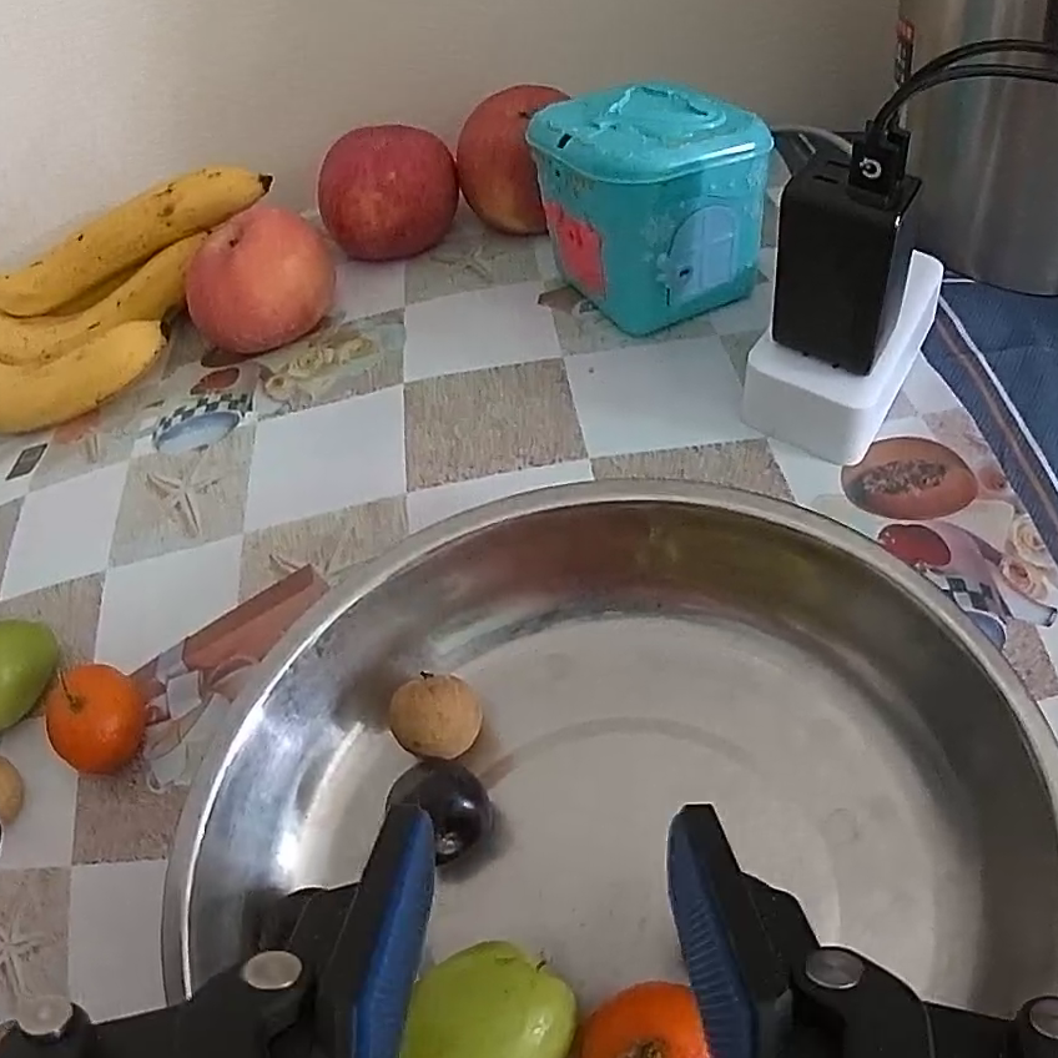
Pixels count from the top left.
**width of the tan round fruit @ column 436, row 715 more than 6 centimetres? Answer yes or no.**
no

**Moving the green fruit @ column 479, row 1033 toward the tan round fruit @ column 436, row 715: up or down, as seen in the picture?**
up

